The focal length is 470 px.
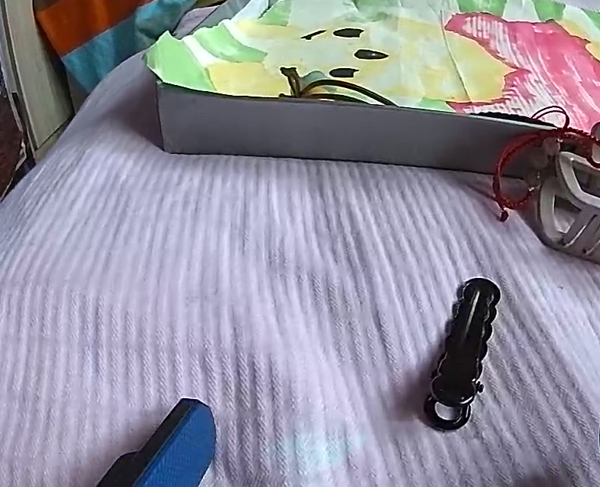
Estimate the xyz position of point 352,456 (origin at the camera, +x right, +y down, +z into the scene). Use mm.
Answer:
(11, 53, 108)

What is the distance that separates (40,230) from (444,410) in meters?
0.151

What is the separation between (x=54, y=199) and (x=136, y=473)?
0.129m

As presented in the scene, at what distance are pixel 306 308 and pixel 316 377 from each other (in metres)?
0.024

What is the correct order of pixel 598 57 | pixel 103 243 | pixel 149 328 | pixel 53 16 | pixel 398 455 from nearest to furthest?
pixel 398 455 < pixel 149 328 < pixel 103 243 < pixel 598 57 < pixel 53 16

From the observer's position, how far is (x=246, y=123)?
0.199m

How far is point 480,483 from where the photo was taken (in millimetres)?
100

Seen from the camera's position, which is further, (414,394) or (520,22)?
(520,22)

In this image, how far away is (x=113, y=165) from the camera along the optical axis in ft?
0.638

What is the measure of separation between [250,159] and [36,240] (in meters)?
0.099

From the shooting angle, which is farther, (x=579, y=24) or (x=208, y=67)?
(x=579, y=24)

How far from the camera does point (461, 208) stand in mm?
180

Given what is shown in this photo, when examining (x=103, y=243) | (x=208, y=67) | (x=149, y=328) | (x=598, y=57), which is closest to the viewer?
(x=149, y=328)

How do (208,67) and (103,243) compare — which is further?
(208,67)

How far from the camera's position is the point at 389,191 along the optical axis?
189mm

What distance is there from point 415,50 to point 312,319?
0.249 meters

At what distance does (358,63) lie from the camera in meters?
0.292

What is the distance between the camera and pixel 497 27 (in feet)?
1.113

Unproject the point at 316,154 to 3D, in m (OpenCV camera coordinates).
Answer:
(0.006, -0.039, 0.206)

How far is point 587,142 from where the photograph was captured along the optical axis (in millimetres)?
163

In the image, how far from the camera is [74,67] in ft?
3.710

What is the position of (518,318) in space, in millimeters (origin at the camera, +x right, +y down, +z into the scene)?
(70, 24, 139)

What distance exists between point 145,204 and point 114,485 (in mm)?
115
